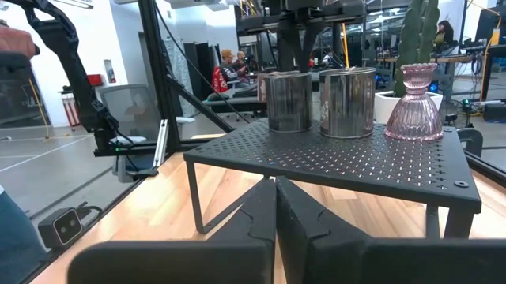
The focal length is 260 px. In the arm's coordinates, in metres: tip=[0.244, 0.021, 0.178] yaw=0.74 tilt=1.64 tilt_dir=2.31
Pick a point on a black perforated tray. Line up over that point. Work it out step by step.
Black perforated tray: at (378, 165)
Spot straight below the gripper: below the picture
Error right in the picture ≈ 0.116 m
Error up in the picture ≈ 0.148 m
Picture right, in the arm's axes = (cos(yaw), sin(yaw)) = (cos(0.74), sin(0.74)) = (0.738, 0.674)
Picture up, in the arm's axes = (-sin(yaw), cos(yaw)) = (-0.674, 0.738)
Move = error right × picture right + error up × picture up = 0.116 × (0.738, 0.674) + 0.148 × (-0.674, 0.738) = (-0.014, 0.187) m
Target = tip + move = (0.244, 0.021) + (-0.014, 0.187) = (0.230, 0.208) m
Distance to move = √((-0.014)² + 0.187²) = 0.188 m
Lined up before the move (within 0.02 m)? 0.188 ≥ 0.02, so no
